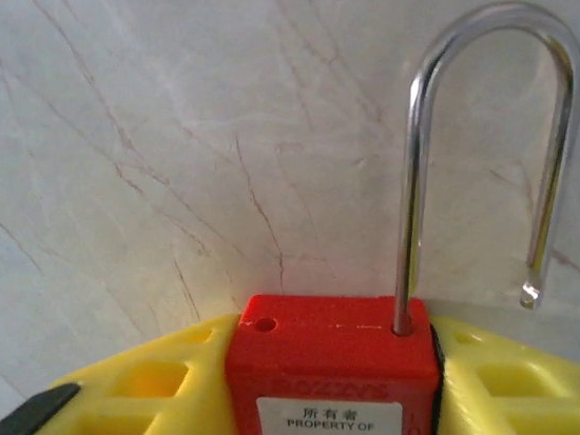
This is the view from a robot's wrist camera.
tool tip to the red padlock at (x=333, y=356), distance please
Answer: 1.9 centimetres.
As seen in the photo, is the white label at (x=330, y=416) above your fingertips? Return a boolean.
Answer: False.
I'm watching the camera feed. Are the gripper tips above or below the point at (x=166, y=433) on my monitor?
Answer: Above.
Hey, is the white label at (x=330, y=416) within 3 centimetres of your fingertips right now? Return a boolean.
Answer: True
